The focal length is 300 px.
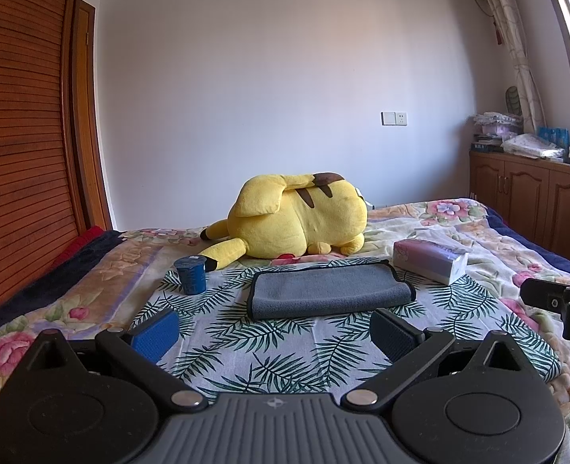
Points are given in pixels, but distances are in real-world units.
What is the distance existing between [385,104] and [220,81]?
38.98 inches

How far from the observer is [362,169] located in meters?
1.727

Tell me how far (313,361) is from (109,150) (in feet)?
6.189

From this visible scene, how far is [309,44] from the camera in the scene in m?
1.507

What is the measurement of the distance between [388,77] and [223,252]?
1.537 m

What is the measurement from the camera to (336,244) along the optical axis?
0.786 metres

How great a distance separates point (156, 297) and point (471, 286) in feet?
2.064

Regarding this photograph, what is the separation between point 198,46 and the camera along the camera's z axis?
1487mm

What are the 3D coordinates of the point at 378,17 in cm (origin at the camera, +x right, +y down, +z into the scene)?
(60.1, -136.1, 144.1)

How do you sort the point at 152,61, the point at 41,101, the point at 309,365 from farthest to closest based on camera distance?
the point at 152,61 > the point at 41,101 > the point at 309,365

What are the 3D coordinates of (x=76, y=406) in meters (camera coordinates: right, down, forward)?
(-0.047, 0.040, 0.046)

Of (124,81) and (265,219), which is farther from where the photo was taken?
(124,81)

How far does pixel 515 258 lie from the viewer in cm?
61.9

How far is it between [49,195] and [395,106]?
1.787 m

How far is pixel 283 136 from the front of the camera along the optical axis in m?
1.668

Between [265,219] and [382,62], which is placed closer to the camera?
[265,219]

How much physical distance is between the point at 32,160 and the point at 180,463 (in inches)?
34.35

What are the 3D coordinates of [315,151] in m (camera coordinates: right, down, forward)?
(0.179, -0.475, 1.695)

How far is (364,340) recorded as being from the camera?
393 millimetres

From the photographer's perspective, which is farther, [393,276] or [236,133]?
[236,133]

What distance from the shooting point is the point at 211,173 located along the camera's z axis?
67.70 inches

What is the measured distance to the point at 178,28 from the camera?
4.717 ft

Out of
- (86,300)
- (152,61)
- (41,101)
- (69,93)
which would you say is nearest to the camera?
(86,300)
